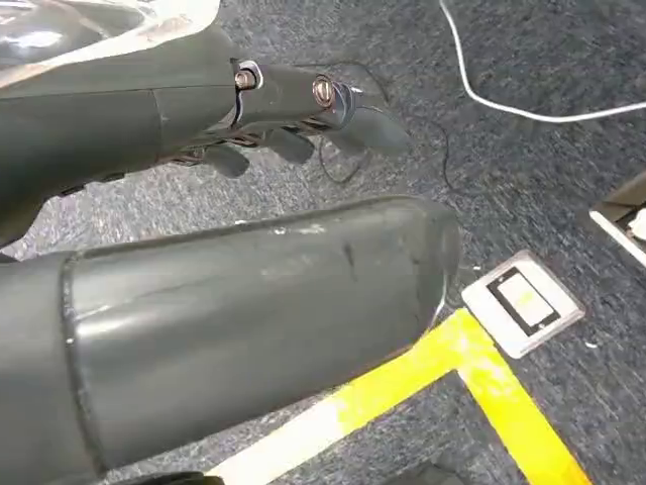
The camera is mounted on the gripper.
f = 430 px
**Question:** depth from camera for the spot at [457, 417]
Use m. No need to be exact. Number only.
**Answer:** 0.58

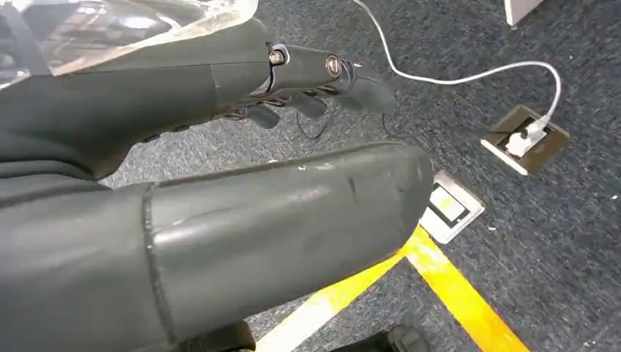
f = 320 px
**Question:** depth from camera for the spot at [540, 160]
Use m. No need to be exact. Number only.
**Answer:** 0.60

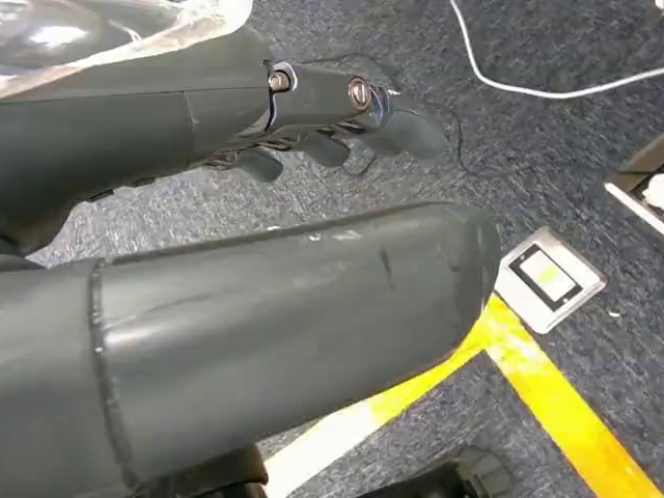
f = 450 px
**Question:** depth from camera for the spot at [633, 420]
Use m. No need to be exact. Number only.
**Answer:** 0.52

